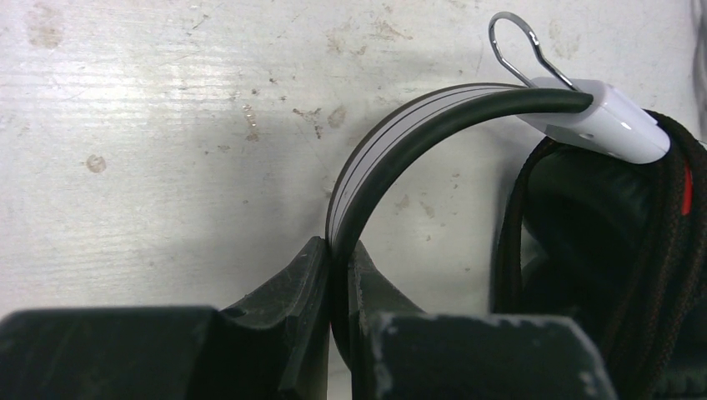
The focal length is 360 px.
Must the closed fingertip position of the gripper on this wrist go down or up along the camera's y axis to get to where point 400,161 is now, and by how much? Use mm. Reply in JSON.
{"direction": "up", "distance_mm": 30}

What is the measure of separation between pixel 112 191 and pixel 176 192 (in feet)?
0.076

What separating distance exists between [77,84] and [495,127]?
19.2 centimetres

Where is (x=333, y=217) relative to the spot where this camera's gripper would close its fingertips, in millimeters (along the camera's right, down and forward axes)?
(-2, -12, -15)

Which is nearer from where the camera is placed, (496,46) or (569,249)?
(569,249)

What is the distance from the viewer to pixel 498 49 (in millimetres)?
187

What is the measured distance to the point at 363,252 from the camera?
0.123m

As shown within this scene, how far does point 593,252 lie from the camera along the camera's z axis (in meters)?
0.154

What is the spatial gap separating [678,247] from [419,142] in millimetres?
96

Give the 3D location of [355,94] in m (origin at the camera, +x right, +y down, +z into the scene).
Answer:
(0.002, -0.051, 0.168)

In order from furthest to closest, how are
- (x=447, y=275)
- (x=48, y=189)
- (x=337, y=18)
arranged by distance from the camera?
(x=447, y=275) > (x=337, y=18) > (x=48, y=189)

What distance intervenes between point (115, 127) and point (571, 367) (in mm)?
161

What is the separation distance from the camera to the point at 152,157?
0.476 feet

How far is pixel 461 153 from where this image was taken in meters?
0.193

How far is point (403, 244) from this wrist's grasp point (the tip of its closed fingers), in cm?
5.4

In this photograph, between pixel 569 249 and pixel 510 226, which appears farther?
pixel 510 226

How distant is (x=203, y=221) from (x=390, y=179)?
0.293 feet

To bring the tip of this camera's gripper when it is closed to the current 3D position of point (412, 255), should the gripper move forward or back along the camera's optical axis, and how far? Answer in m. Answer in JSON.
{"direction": "forward", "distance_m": 0.046}

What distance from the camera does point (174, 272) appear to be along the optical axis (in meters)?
0.157

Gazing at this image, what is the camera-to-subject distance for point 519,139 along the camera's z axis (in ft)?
0.669

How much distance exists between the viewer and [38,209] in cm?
13.6

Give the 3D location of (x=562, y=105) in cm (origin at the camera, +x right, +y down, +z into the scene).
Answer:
(6.8, -3.2, 11.6)

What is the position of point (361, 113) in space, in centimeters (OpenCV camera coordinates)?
(0.5, -4.3, 17.1)

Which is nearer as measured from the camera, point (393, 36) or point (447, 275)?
point (393, 36)

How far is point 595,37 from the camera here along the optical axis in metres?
0.207

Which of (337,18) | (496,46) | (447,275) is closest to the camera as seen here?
(337,18)

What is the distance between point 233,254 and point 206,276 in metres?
0.015
